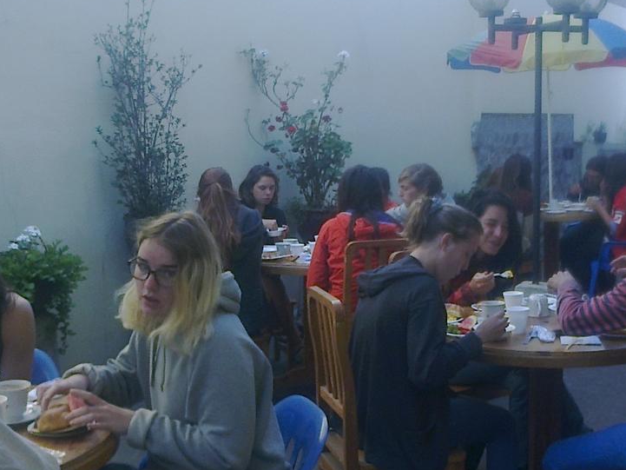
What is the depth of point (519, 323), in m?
3.365
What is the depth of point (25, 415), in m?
2.447
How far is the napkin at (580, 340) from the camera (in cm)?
314.1
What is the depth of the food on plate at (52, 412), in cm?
234.0
